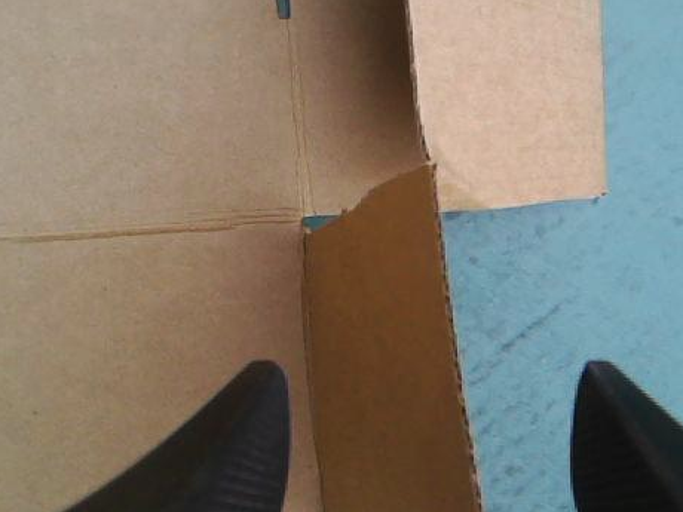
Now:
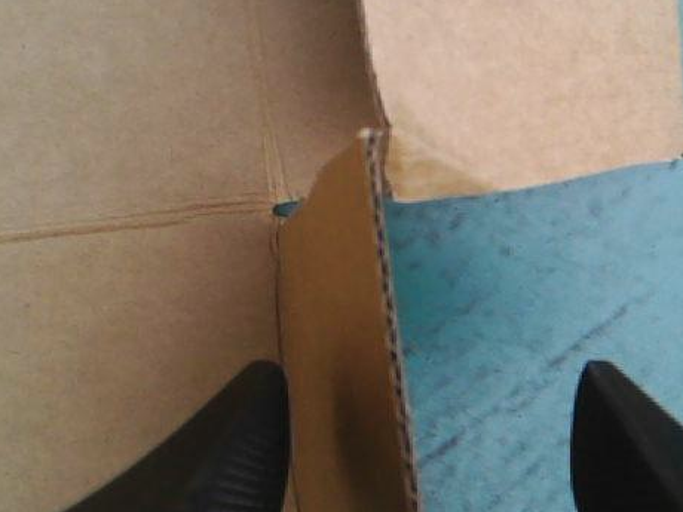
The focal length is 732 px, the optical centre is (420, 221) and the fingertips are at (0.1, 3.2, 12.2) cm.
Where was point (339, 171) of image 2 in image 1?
[397, 189]
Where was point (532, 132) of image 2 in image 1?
[511, 170]
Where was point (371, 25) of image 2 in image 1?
[421, 94]
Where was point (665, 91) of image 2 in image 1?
[593, 147]
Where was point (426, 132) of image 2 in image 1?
[450, 165]
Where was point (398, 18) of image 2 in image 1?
[436, 90]
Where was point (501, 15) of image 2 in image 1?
[494, 90]
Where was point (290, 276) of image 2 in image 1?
[322, 273]
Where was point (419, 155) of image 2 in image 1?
[445, 180]
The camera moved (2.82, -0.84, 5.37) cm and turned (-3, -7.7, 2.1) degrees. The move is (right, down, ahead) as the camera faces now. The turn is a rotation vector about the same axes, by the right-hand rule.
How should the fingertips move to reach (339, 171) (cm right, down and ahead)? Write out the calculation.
Match in image 1: (397, 189)
Lens distortion: small
With the camera's turn undone = (397, 189) rotated by (3, 7.7, -2.1) degrees = (494, 149)
Parallax in x = 494 − 339 = 155 px
Pixels from centre = 494 − 420 = 74 px
Depth = (focal length × move right − pixels from centre × move ahead) ÷ parallax = (732 × 2.82 − 74 × 5.37) ÷ 155 = (2064.24 − 397.38) ÷ 155 = 1666.86 ÷ 155 = 10.8 cm
Right of the camera = (x − centre x) × depth ÷ focal length = (339 − 420) × 10.8 ÷ 732 = -1.2 cm
Down from the camera = (y − centre y) × depth ÷ focal length = (171 − 221) × 10.8 ÷ 732 = -0.7 cm
Offset = (right, down, depth) − fingertips = (-1.2, -0.7, 10.8) − (0.1, 3.2, 12.2) = (-1.3, -3.9, -1.4) cm
Is that point where the fingertips would close? no
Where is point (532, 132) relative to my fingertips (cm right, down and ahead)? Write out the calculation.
Match in image 1: (511, 170)
Lens distortion: small
With the camera's turn undone = (511, 170) rotated by (3, 7.7, -2.1) degrees = (611, 124)
Parallax in x = 611 − 532 = 79 px
Pixels from centre = 611 − 420 = 191 px
Depth = (focal length × move right − pixels from centre × move ahead) ÷ parallax = (732 × 2.82 − 191 × 5.37) ÷ 79 = (2064.24 − 1025.67) ÷ 79 = 1038.57 ÷ 79 = 13.1 cm
Right of the camera = (x − centre x) × depth ÷ focal length = (532 − 420) × 13.1 ÷ 732 = 2.0 cm
Down from the camera = (y − centre y) × depth ÷ focal length = (132 − 221) × 13.1 ÷ 732 = -1.6 cm
Offset = (right, down, depth) − fingertips = (2.0, -1.6, 13.1) − (0.1, 3.2, 12.2) = (1.9, -4.8, 0.9) cm
Is that point where the fingertips would close? no
